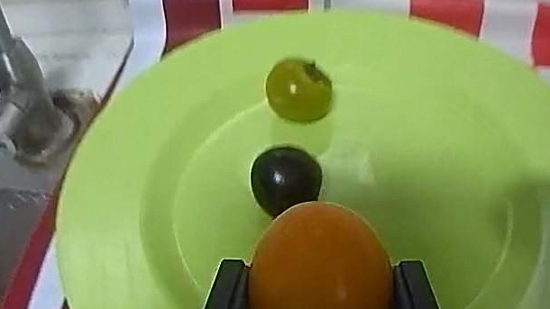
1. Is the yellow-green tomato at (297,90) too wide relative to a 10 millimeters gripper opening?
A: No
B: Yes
B
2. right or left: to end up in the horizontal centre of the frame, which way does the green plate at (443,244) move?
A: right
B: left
B
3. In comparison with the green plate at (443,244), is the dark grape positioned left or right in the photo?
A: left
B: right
A
